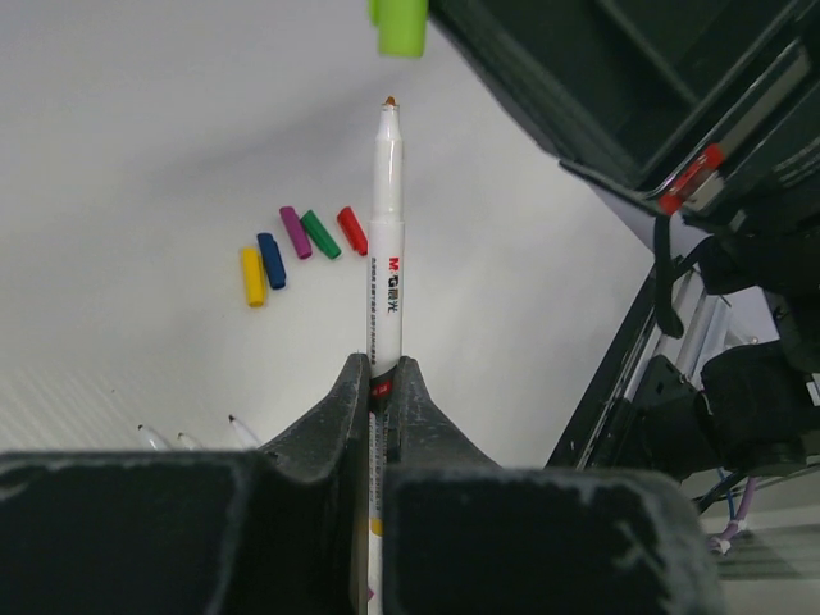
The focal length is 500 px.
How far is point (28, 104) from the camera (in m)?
0.326
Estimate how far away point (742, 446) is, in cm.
34.9
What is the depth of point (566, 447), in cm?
41.3
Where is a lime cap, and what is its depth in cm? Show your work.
Position in the image: (400, 26)
Endpoints: (376, 29), (426, 29)
Apparent size = 426 - 376 = 50 px
True size ≈ 1.1 cm
Distance from the camera = focal length · true size / apparent size = 500 · 1.1 / 50 = 11.0 cm
